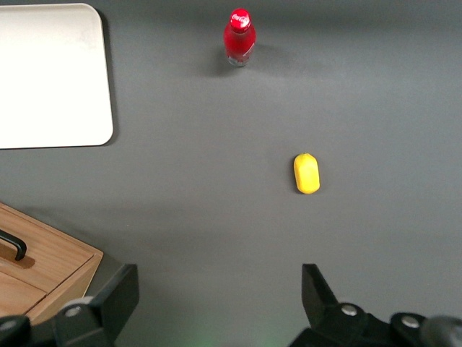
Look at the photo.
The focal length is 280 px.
Give the lateral move that would center the gripper on the bottle located at (239, 37).
1.5cm right

Up or down in the image to point at the bottle located at (239, 37)?
[a] up
[b] down
[a] up

Distance from the jaw tips to the bottle located at (239, 37) along the approach axis?
[a] 27.2cm
[b] 17.7cm
[a] 27.2cm

